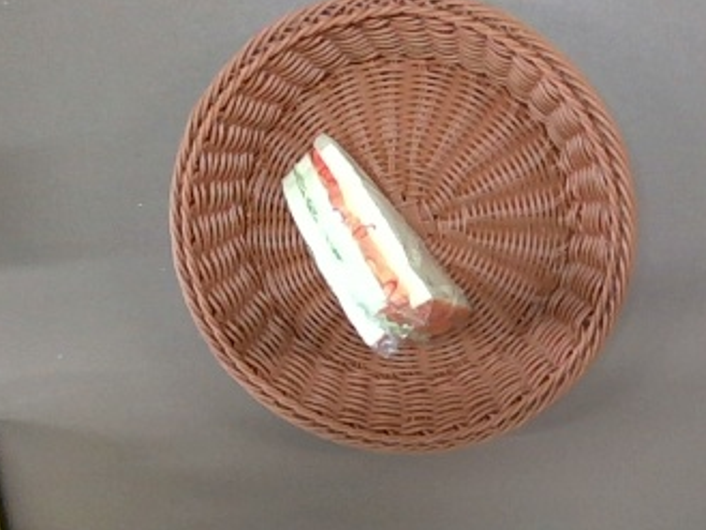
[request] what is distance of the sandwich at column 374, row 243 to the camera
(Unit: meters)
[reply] 0.488 m
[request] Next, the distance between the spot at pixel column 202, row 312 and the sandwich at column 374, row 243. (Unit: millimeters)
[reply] 134 mm
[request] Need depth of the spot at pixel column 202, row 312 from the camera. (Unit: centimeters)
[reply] 55.3 cm
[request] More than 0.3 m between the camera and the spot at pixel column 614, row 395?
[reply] Yes
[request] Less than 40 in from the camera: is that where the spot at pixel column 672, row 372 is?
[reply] Yes
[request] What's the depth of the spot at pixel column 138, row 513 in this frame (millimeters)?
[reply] 647 mm
